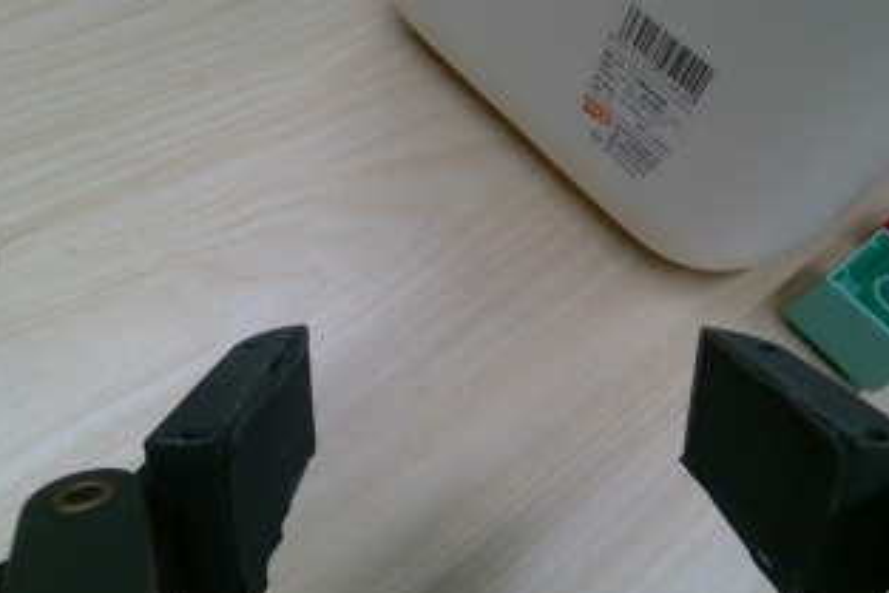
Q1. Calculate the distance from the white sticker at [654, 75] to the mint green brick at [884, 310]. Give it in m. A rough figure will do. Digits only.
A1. 0.09

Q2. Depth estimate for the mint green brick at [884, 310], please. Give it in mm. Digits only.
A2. 161

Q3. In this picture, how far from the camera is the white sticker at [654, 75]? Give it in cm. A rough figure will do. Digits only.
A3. 14

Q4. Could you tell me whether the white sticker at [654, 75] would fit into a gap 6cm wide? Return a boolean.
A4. true

